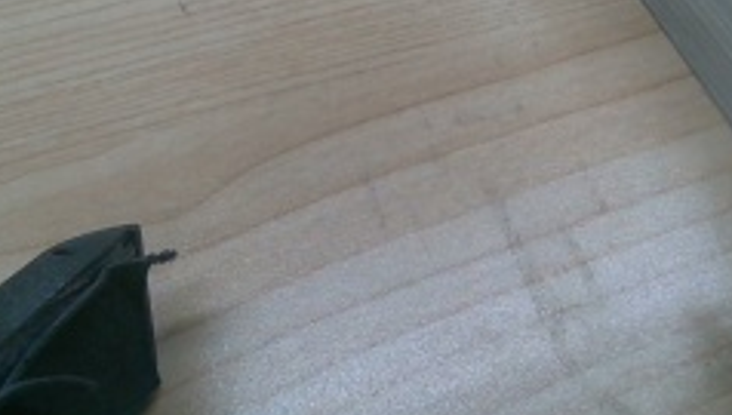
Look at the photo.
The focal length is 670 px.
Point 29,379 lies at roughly 2.5 in from the camera.
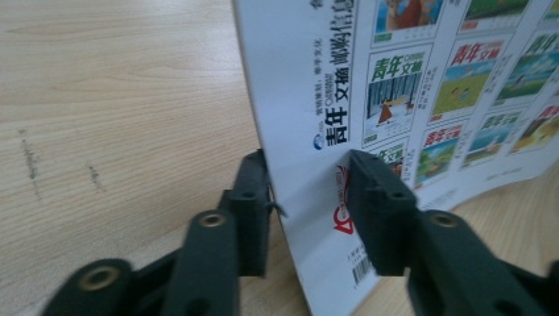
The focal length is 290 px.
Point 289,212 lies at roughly 3.7 in from the camera.
